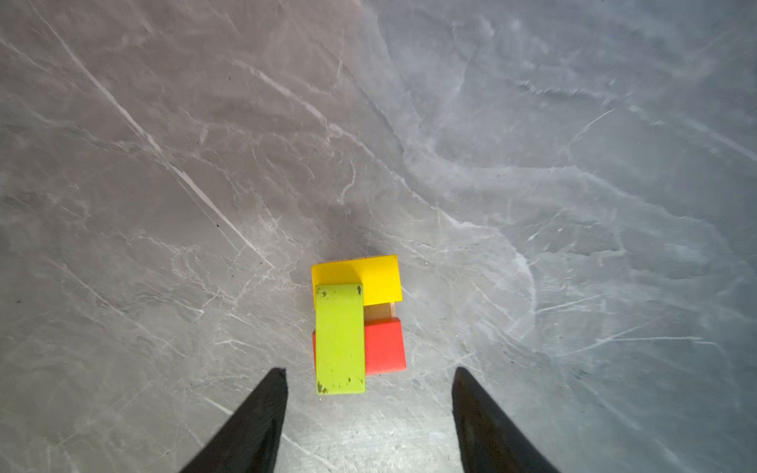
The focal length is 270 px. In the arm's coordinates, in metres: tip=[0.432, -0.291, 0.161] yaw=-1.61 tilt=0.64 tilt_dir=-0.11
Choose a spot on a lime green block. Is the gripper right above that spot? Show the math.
Lime green block: at (340, 340)
Spot straight below the gripper: (360, 342)
Error right in the picture: about -0.012 m
Error up in the picture: about 0.001 m
Picture right, in the arm's axes = (cos(yaw), sin(yaw)) = (cos(-1.61), sin(-1.61)) = (-0.039, -0.999)
Picture up, in the arm's axes = (-sin(yaw), cos(yaw)) = (0.999, -0.039)
Move = error right * picture right + error up * picture up = -0.012 * (-0.039, -0.999) + 0.001 * (0.999, -0.039) = (0.001, 0.012) m
Target = tip + move = (0.432, -0.291) + (0.001, 0.012) = (0.433, -0.279) m
Length of the move = sqrt(0.001^2 + 0.012^2) = 0.012 m
Lined up (within 0.02 m)? 0.012 < 0.02, so yes
